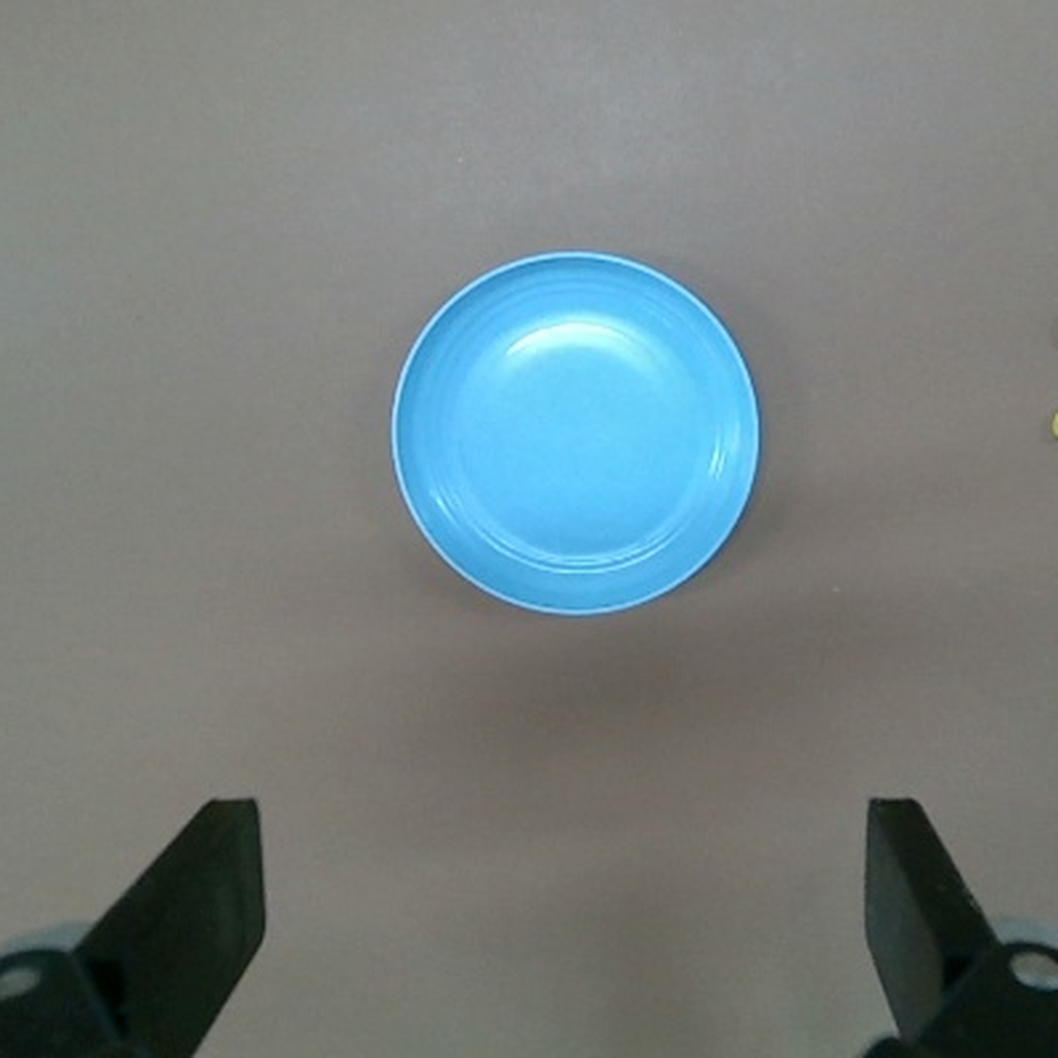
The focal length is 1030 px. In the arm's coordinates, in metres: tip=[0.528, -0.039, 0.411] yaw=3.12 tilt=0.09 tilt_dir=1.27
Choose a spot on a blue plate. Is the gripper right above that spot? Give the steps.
Blue plate: pixel (574, 407)
Where the gripper would land: (631, 417)
Error right in the image ≈ -0.031 m
Error up in the image ≈ 0.006 m
Image right, in the arm's axes = (cos(yaw), sin(yaw)) = (cos(3.12), sin(3.12)) = (-1.000, 0.022)
Image up, in the arm's axes = (-sin(yaw), cos(yaw)) = (-0.022, -1.000)
Move = error right × image right + error up × image up = -0.031 × (-1.000, 0.022) + 0.006 × (-0.022, -1.000) = (0.031, -0.007) m
Target = tip + move = (0.528, -0.039) + (0.031, -0.007) = (0.559, -0.046) m
Length of the move = √(0.031² + (-0.007)²) = 0.032 m
Lined up (within 0.02 m)? 0.032 ≥ 0.02, so no
